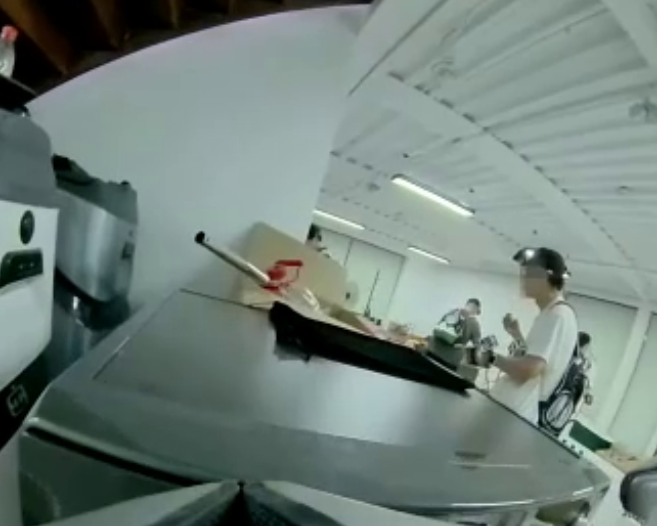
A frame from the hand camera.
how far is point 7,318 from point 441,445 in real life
Straight line: 0.57m.

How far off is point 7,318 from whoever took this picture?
0.29m from the camera.

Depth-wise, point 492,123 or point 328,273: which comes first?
That would be point 328,273.

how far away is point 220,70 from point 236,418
It's about 1.62m.

